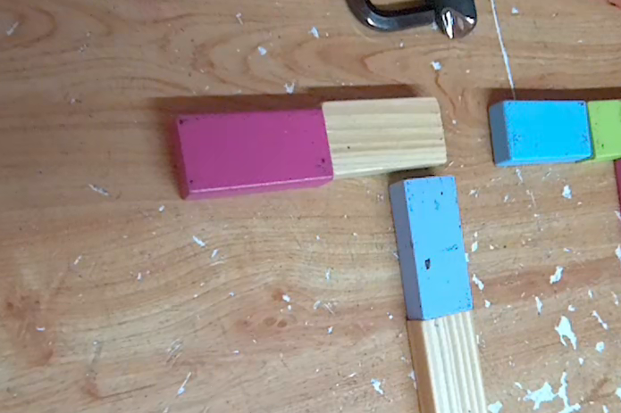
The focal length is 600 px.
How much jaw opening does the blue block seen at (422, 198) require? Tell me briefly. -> To fit around the blue block seen at (422, 198), the fingers should spread 3.2 cm.
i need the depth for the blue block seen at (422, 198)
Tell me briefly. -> The camera sees the blue block seen at (422, 198) at a depth of 27.3 cm.
